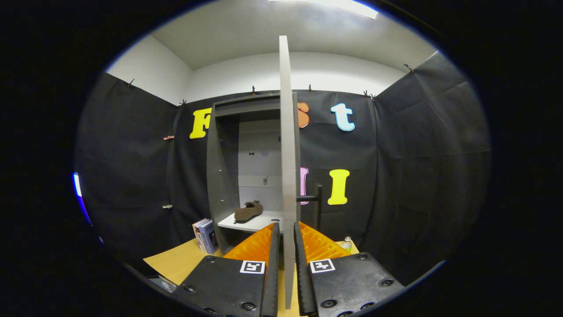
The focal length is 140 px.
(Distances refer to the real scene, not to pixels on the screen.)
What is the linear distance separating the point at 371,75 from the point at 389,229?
1.641 m

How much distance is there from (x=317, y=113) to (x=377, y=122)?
0.510 meters

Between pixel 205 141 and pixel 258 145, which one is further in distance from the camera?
pixel 205 141

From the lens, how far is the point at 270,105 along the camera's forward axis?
22.00 inches

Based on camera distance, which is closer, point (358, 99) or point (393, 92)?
point (393, 92)

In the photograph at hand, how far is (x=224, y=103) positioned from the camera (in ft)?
1.844

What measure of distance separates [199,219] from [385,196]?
4.948ft

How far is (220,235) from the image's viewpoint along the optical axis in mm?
554

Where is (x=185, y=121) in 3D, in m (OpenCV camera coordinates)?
(-0.907, -0.447, 1.024)

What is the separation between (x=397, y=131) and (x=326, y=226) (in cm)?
95.3

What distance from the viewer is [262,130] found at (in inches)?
32.15

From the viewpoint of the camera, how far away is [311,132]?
3.222 feet

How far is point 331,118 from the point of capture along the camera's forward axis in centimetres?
97.8

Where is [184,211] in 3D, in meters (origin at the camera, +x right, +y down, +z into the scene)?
(-0.876, 0.470, 0.964)

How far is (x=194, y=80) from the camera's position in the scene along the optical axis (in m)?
1.109

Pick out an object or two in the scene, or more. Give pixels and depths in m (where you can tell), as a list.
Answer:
- black cloth wall (132, 176)
- brown shoe (247, 211): 0.595 m
- bright strip light (347, 6)

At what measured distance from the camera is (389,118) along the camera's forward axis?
0.814m

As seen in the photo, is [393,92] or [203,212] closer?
[393,92]
